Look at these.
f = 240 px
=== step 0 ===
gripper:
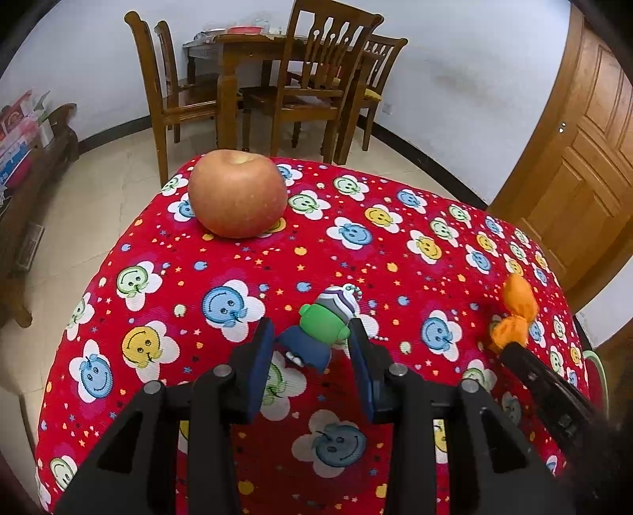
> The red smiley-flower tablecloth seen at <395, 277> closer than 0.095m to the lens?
no
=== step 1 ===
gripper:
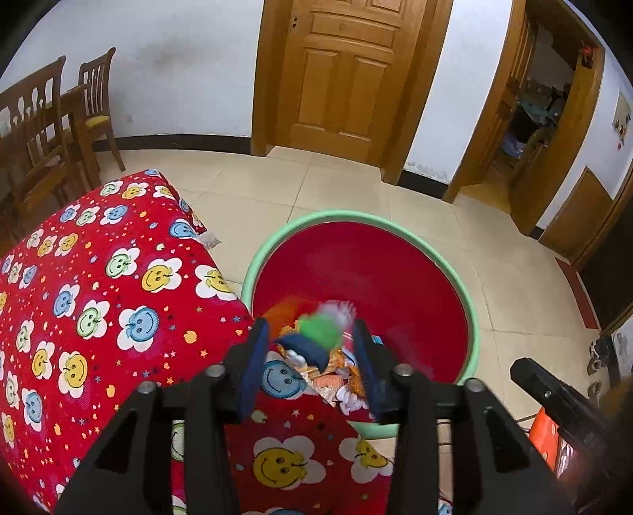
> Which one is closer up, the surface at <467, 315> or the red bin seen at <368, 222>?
The surface at <467, 315>, I think.
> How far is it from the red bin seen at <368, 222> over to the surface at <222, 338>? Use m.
I'd say 0.217m.
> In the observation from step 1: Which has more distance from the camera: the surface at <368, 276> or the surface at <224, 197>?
Looks like the surface at <224, 197>.
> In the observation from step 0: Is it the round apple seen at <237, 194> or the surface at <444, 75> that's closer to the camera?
The closer one is the round apple seen at <237, 194>.
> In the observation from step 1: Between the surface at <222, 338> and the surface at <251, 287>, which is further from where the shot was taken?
The surface at <251, 287> is deeper.
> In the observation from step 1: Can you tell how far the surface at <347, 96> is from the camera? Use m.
The surface at <347, 96> sits about 1.284m away.
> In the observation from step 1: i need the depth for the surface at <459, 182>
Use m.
Approximately 1.361m.
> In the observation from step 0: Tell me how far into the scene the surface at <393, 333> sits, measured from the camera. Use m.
Somewhere near 0.150m.
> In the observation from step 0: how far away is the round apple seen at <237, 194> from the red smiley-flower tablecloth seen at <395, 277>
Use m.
My estimate is 0.131m.
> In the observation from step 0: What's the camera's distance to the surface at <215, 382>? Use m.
About 0.068m.
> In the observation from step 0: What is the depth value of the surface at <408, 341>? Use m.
Maybe 0.148m.
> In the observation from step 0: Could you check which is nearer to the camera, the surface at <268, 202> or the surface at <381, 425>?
It looks like the surface at <381, 425> is nearer.
